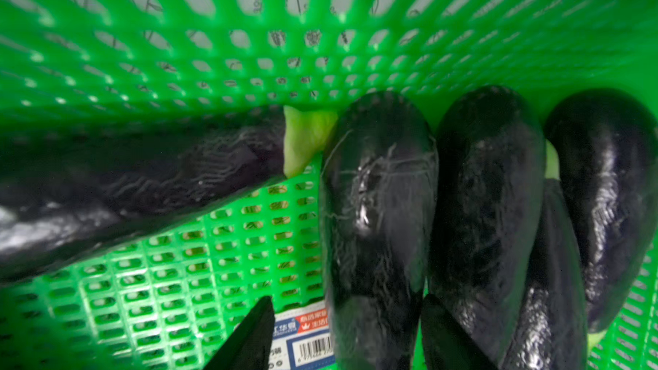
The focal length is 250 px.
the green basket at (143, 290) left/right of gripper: left
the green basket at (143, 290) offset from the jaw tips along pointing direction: 0.6 cm
